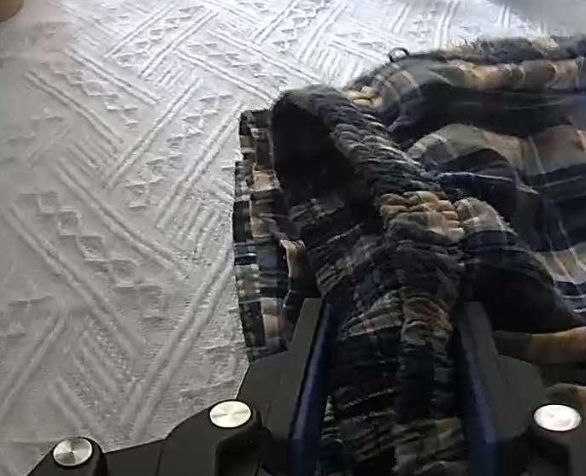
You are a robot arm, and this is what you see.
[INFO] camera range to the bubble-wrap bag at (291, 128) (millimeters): not in frame
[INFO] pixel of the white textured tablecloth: (72, 167)
